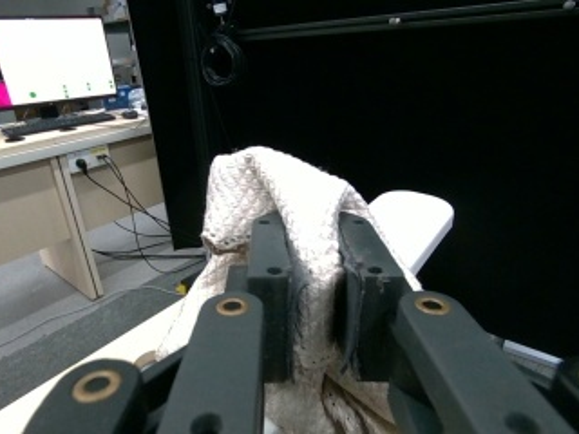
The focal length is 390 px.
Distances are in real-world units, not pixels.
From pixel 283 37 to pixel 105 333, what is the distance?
1305mm

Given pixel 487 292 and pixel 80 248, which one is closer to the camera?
pixel 487 292

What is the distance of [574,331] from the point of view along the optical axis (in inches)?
41.21

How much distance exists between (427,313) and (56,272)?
2291 mm

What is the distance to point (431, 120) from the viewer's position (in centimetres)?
107.1

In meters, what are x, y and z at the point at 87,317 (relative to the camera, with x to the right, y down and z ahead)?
(-0.870, 0.433, 1.655)

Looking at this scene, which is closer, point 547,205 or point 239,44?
point 547,205

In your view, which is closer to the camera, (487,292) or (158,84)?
(487,292)

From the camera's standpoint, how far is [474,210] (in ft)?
3.56

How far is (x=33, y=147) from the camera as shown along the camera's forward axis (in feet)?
4.62

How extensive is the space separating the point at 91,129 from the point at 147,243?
773 millimetres

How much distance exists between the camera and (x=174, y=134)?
152.1 cm

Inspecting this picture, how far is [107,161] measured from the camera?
1.63m

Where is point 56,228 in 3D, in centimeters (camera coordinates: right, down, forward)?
(-95.4, 4.8, 157.1)

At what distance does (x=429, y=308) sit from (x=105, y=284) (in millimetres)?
2058

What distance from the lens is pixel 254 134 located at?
1461mm

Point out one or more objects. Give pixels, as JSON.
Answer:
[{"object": "cloth", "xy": [292, 194]}]

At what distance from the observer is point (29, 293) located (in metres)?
1.85
